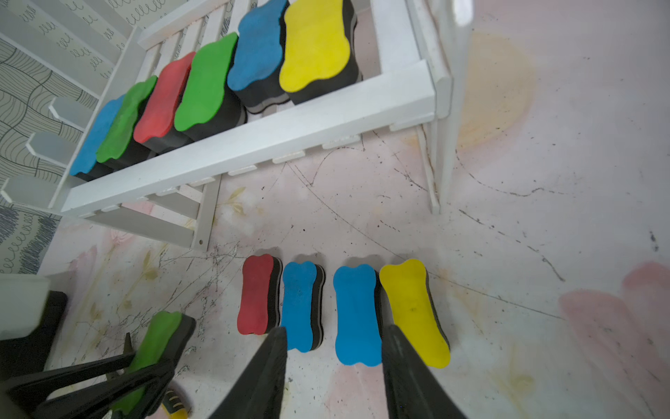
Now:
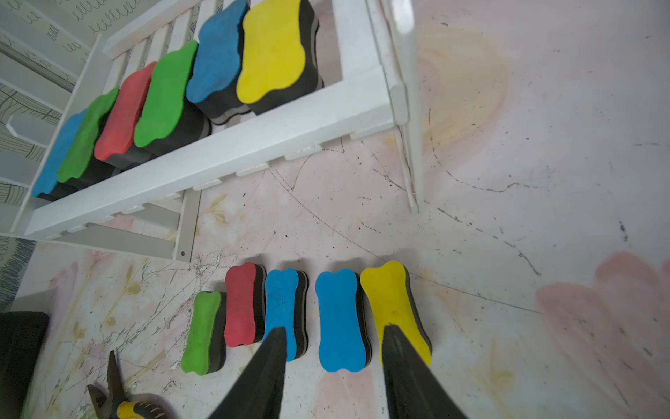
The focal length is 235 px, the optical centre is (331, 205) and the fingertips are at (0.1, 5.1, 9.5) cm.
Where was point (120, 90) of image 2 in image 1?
[159, 78]
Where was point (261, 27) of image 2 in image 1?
[303, 20]
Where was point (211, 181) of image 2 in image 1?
[247, 166]
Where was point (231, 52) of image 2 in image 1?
[273, 43]
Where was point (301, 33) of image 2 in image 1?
[345, 26]
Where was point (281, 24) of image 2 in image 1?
[324, 18]
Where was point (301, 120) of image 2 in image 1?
[343, 110]
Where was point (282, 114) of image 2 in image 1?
[323, 103]
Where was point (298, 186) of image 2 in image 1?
[318, 182]
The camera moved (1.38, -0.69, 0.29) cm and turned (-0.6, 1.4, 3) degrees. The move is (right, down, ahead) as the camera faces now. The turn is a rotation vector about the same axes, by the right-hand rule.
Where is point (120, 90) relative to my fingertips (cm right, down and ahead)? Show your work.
In image 1: (159, 78)
Lens distortion: small
Corrected for the turn = (159, 78) rotated by (0.6, -1.4, -3) degrees = (142, 82)
Disparity in x = 142 - 120 = 22 px
Pixels from centre = 142 - 331 = -189 px
Depth = (focal length × move right - pixels from centre × move ahead) / disparity = (235 × 1.38 - (-189) × 0.29) / 22 = (324.3 - (-54.81)) / 22 = 379.11 / 22 = 17.2 cm
Right of the camera ≈ -15.5 cm
Down from the camera ≈ -7.9 cm
From the fingertips = (right, down, depth) - fingertips = (-15.5, -7.9, 17.2) - (0.1, 5.1, 9.5) = (-15.6, -13.0, 7.7) cm
Between the fingers? no
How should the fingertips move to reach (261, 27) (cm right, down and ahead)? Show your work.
In image 1: (303, 20)
Lens distortion: small
Corrected for the turn = (303, 20) rotated by (0.6, -1.4, -3) degrees = (287, 17)
Disparity in x = 287 - 261 = 26 px
Pixels from centre = 287 - 331 = -44 px
Depth = (focal length × move right - pixels from centre × move ahead) / disparity = (235 × 1.38 - (-44) × 0.29) / 26 = (324.3 - (-12.76)) / 26 = 337.06 / 26 = 13.0 cm
Right of the camera ≈ -3.9 cm
Down from the camera ≈ -9.2 cm
From the fingertips = (right, down, depth) - fingertips = (-3.9, -9.2, 13.0) - (0.1, 5.1, 9.5) = (-4.0, -14.3, 3.5) cm
Between the fingers? no
